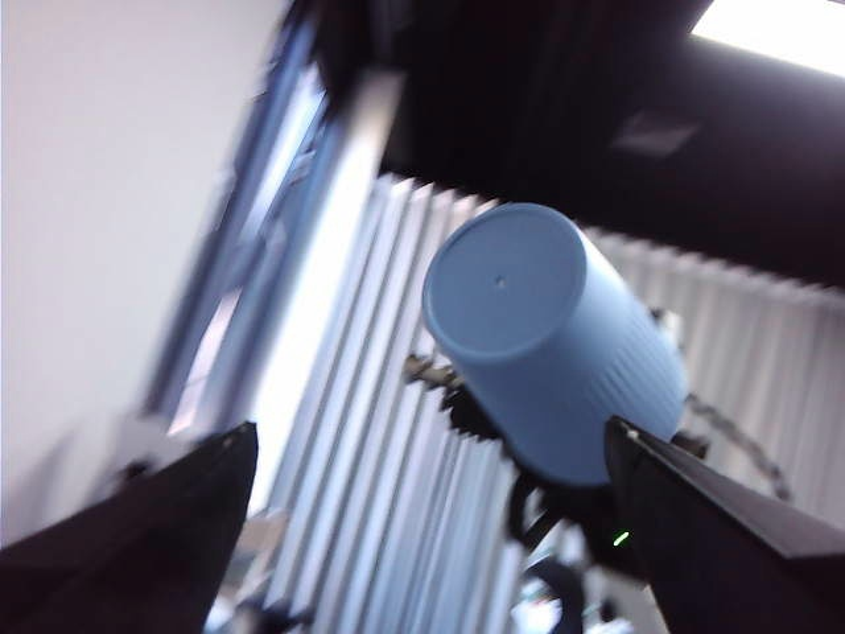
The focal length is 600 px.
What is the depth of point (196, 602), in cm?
10.4
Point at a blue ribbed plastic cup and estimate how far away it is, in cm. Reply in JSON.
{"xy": [538, 322], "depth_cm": 21.4}
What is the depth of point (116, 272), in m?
1.345
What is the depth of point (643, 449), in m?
0.113
